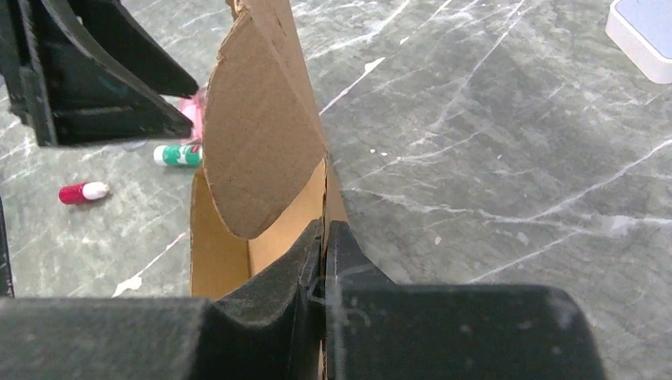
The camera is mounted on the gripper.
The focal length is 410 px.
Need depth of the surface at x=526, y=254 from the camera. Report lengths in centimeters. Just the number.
25.9
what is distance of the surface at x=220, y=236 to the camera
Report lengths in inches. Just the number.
12.7
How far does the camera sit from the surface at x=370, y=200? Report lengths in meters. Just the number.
0.317
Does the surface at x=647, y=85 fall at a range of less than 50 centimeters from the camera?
Yes
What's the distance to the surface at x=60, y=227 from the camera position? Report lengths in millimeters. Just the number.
447
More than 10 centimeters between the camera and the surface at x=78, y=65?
Yes
